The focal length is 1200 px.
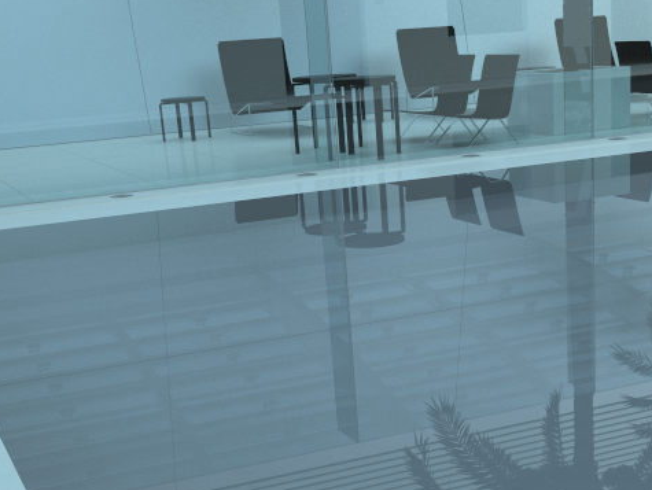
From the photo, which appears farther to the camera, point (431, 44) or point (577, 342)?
point (431, 44)

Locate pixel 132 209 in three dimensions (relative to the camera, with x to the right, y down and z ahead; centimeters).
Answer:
(-156, -27, 995)

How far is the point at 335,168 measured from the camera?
11.5m

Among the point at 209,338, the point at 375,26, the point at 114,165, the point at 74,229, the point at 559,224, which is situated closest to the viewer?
the point at 209,338

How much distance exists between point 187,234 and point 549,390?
461 centimetres

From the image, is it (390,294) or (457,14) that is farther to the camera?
(457,14)

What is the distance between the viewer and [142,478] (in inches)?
150

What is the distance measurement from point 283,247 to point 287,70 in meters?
3.74

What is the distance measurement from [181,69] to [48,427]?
675 cm

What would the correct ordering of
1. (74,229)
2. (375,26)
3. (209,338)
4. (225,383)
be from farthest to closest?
(375,26) → (74,229) → (209,338) → (225,383)

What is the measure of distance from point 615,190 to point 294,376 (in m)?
5.07

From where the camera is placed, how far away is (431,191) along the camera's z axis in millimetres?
9836

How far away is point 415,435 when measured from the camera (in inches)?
157

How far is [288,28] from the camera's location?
11107 millimetres

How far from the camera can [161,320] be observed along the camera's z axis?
19.6 ft

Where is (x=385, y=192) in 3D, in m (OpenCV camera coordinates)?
(0.49, -0.42, 9.95)

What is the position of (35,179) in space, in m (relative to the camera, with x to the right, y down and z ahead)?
(-2.45, -0.53, 10.45)

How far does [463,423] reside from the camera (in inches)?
161

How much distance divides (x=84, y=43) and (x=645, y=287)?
608 centimetres

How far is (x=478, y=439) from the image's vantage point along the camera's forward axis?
391 cm

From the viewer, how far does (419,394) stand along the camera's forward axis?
446 centimetres

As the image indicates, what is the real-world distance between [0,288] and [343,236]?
87.6 inches

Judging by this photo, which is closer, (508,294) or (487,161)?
(508,294)
